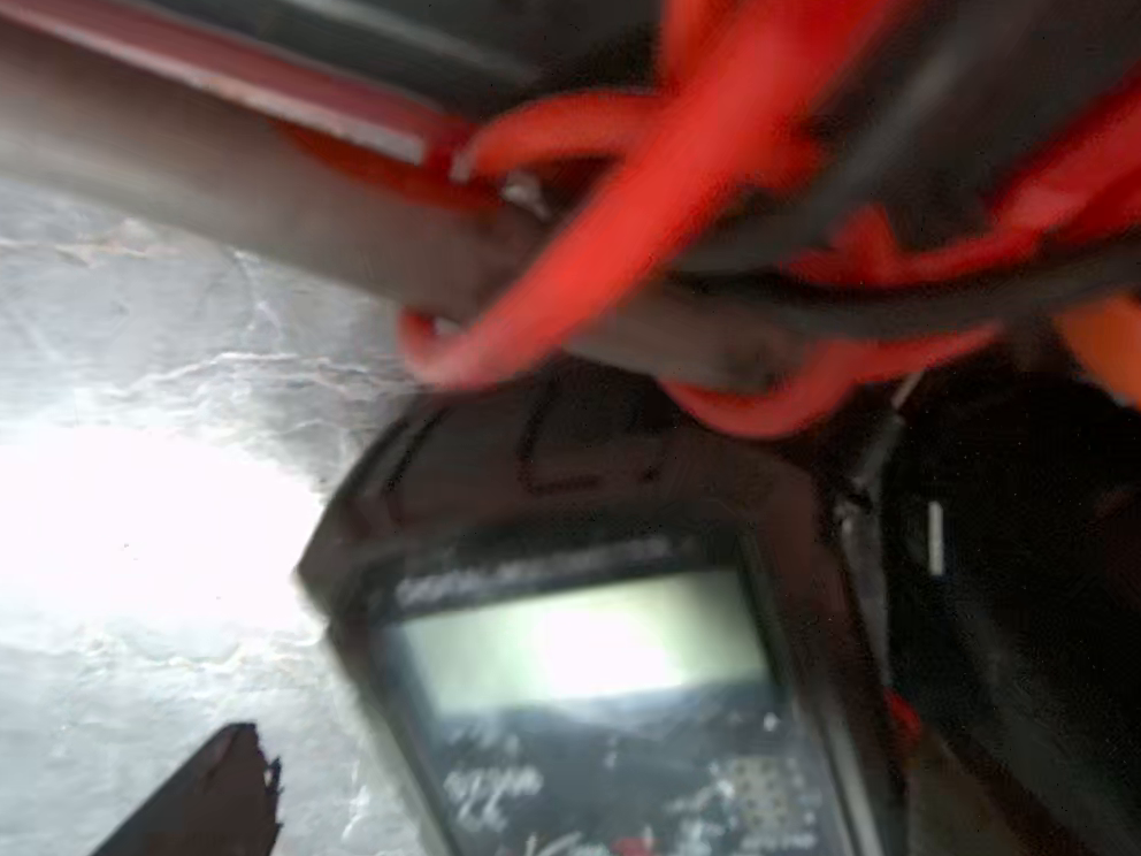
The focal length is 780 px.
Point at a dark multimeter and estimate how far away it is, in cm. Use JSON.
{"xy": [577, 586], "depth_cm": 8.7}
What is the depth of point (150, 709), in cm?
12.7
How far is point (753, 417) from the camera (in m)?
0.07
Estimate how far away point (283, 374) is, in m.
0.11
